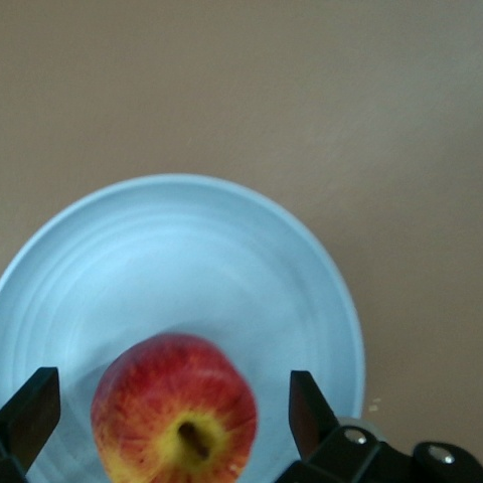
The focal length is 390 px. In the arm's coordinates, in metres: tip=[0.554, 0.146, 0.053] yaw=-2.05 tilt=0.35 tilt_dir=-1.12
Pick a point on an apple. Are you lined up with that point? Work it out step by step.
Apple: pixel (173, 415)
Where the gripper would land: (175, 393)
Offset right in the picture ≈ -0.003 m
Offset up in the picture ≈ -0.005 m
Picture right, in the arm's axes = (cos(yaw), sin(yaw)) = (cos(-2.05), sin(-2.05)) = (-0.461, -0.887)
Picture up, in the arm's axes = (-sin(yaw), cos(yaw)) = (0.887, -0.461)
Move = offset right × picture right + offset up × picture up = -0.003 × (-0.461, -0.887) + (-0.005) × (0.887, -0.461) = (-0.003, 0.005) m
New position = tip + move = (0.554, 0.146) + (-0.003, 0.005) = (0.551, 0.151) m
Length of the move = √((-0.003)² + 0.005²) = 0.006 m
Lined up (within 0.02 m)? 0.006 < 0.02, so yes
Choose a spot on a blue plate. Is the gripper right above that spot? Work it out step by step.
Blue plate: pixel (191, 254)
Where the gripper would land: (175, 393)
Offset right in the picture ≈ 0.016 m
Offset up in the picture ≈ 0.068 m
Picture right, in the arm's axes = (cos(yaw), sin(yaw)) = (cos(-2.05), sin(-2.05)) = (-0.461, -0.887)
Picture up, in the arm's axes = (-sin(yaw), cos(yaw)) = (0.887, -0.461)
Move = offset right × picture right + offset up × picture up = 0.016 × (-0.461, -0.887) + 0.068 × (0.887, -0.461) = (0.053, -0.046) m
New position = tip + move = (0.554, 0.146) + (0.053, -0.046) = (0.607, 0.100) m
Length of the move = √(0.053² + (-0.046)²) = 0.070 m
Lined up (within 0.02 m)? 0.070 ≥ 0.02, so no
